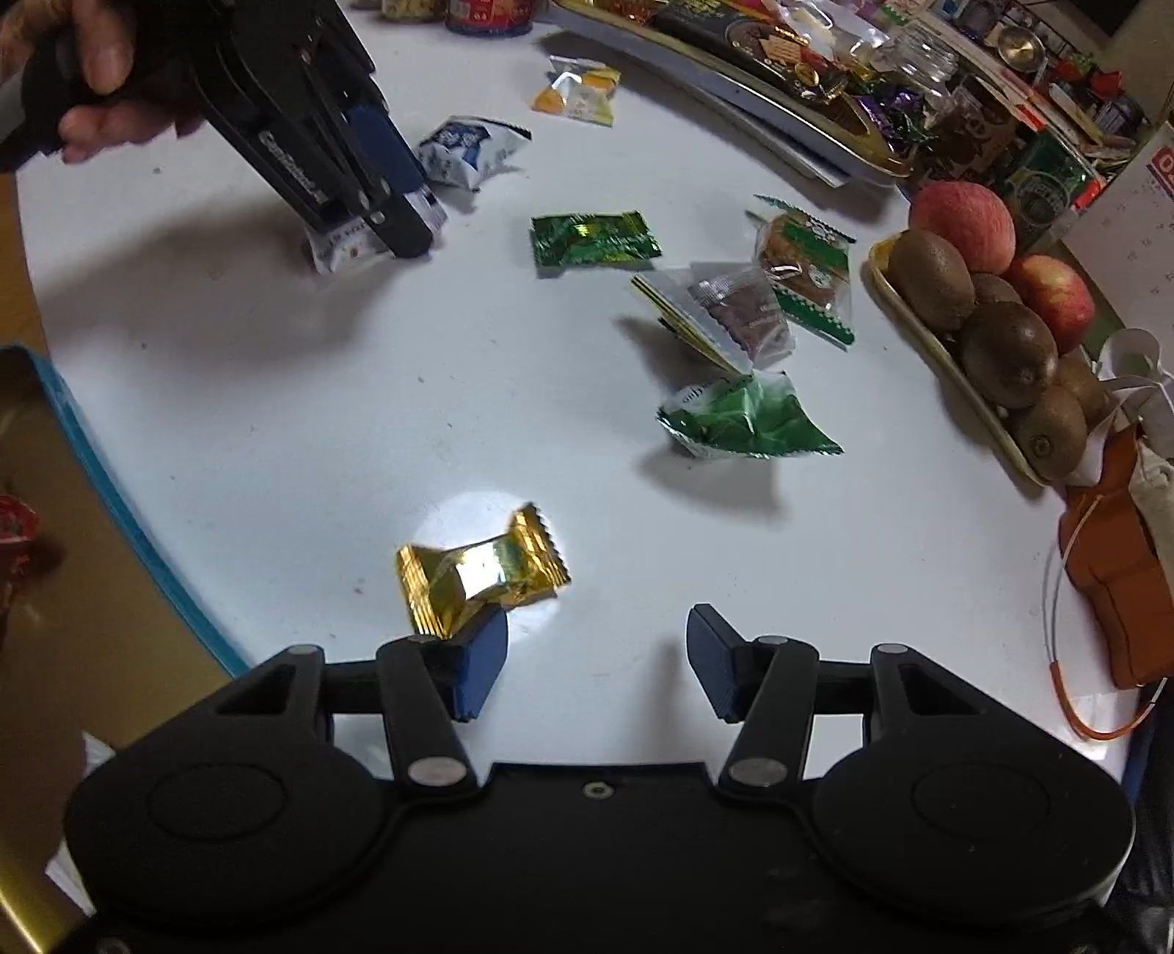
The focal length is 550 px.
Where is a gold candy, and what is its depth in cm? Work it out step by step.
Position in the image: (515, 568)
Edge pixels: (406, 600), (549, 538)
Size in the image = √((549 − 406)² + (600 − 538)²) = 156 px
Physical size ≈ 5.3 cm
Depth = focal length × physical size / size in the image = 550 × 5.3 / 156 = 18.7 cm
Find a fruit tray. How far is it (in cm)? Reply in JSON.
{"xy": [878, 260], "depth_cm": 29.5}
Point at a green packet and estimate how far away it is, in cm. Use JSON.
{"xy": [752, 415], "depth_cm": 19.2}
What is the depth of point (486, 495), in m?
0.190
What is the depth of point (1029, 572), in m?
0.243
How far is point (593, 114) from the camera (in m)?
0.298
